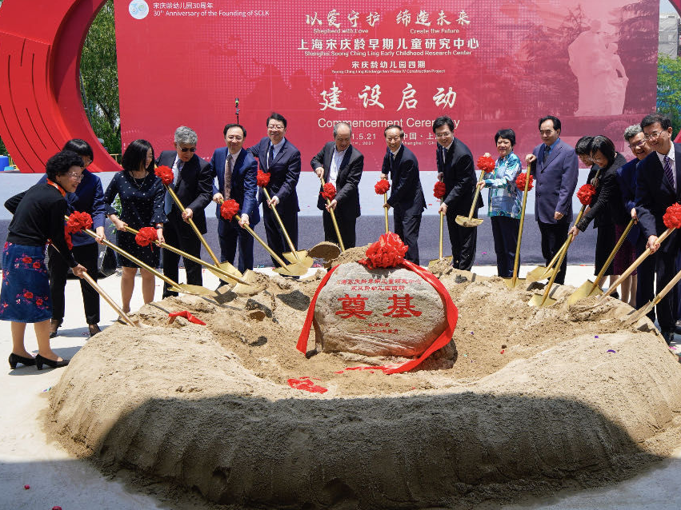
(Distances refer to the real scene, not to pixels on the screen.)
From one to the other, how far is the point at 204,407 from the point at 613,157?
322cm

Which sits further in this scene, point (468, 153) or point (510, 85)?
point (510, 85)

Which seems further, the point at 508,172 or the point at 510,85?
the point at 510,85

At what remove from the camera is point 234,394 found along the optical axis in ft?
9.64

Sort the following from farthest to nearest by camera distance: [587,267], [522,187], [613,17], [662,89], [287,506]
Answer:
[662,89]
[613,17]
[587,267]
[522,187]
[287,506]

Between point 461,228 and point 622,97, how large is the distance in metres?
7.24

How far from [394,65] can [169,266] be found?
7.14 meters

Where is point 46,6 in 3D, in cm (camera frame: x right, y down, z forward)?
(-456, -386, 1075)

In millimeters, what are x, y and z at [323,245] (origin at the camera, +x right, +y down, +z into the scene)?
(-114, -69, 4716)

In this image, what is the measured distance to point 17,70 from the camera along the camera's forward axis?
10.7m

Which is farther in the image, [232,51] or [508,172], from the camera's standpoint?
[232,51]

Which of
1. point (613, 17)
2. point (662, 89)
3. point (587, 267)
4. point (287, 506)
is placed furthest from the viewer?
point (662, 89)

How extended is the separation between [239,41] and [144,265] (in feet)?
25.2

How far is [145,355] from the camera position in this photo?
3.40m

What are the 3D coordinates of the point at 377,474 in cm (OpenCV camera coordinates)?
(13, 78, 243)

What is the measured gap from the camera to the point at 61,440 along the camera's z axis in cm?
306

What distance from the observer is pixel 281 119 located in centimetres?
535

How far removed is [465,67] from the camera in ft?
36.0

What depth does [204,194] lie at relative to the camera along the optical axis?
4.80 metres

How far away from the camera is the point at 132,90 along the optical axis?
11.2m

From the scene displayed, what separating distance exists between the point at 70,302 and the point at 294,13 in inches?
268

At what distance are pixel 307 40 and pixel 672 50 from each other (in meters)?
35.9

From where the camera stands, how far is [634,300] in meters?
4.79
